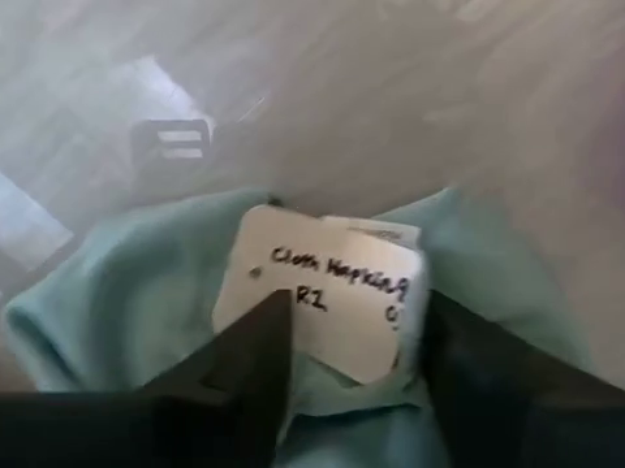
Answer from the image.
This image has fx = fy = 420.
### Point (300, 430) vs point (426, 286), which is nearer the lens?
Point (426, 286).

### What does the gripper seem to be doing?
Handling a piece of fabric

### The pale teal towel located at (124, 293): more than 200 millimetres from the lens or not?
No.

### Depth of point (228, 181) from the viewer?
115 millimetres.

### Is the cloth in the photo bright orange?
No, it's teal.

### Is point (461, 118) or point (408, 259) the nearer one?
Point (408, 259).

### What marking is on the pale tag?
It has dark handwriting on it, including what looks like "Cloth Napkin".

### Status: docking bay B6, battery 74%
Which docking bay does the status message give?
Bay B6

